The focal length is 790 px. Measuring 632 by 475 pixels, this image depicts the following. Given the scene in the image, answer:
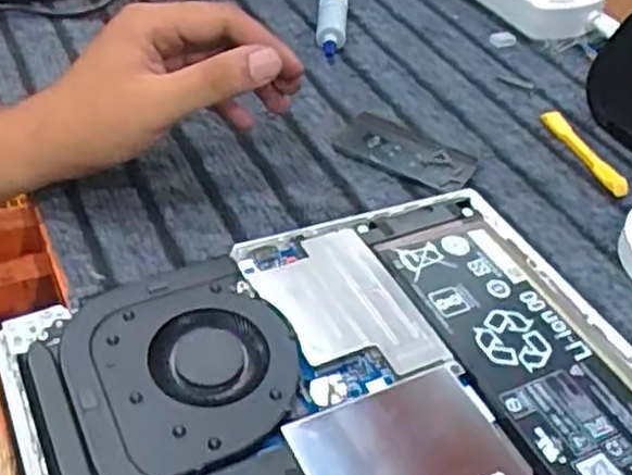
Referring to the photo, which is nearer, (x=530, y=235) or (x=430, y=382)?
(x=430, y=382)

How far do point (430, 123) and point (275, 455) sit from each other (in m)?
0.27

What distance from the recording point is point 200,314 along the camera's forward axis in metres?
0.34

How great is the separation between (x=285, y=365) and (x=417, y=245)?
100 millimetres

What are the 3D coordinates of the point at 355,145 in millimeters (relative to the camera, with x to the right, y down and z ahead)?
(24, -56, 472)

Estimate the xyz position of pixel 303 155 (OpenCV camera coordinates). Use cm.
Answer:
(-0.8, -4.9, 46.7)

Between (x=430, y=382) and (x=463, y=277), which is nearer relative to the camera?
(x=430, y=382)

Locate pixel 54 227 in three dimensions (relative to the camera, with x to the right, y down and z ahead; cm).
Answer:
(-13.5, -0.5, 39.9)

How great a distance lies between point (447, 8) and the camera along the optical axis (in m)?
0.61

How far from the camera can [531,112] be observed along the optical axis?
0.52m

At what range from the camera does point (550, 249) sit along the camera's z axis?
42.8 cm

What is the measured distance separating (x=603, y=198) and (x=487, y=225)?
9.4cm

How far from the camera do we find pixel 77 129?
371 millimetres

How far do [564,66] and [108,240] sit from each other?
357 millimetres

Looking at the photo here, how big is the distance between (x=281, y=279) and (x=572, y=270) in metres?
0.16

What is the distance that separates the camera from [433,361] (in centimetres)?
33.6

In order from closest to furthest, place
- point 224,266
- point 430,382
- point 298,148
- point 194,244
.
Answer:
point 430,382 → point 224,266 → point 194,244 → point 298,148

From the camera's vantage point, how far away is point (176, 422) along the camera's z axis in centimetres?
30.1

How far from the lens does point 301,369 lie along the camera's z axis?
327mm

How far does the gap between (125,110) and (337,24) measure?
0.23 metres

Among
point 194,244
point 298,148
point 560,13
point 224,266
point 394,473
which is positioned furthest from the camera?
point 560,13

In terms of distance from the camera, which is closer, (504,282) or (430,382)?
(430,382)

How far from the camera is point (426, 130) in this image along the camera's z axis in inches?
19.23
